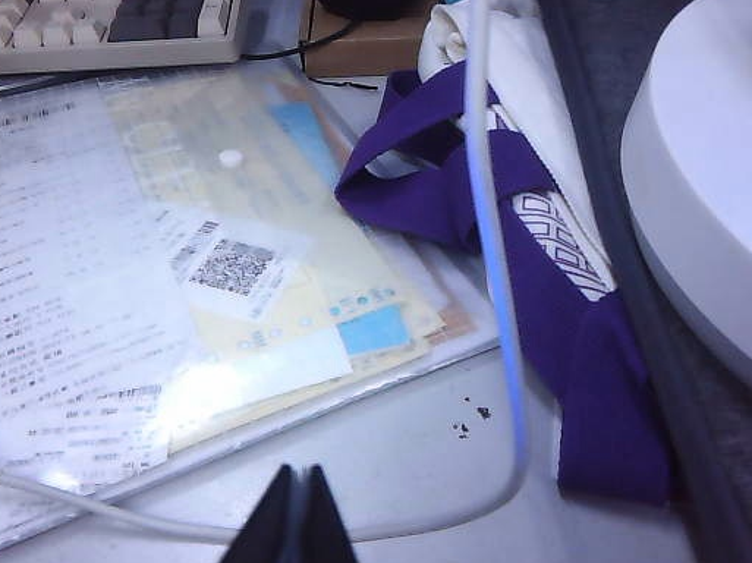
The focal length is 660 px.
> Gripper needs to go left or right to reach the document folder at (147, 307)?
left
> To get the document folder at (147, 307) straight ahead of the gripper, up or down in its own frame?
Down.
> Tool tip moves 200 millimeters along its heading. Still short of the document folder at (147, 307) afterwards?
No.
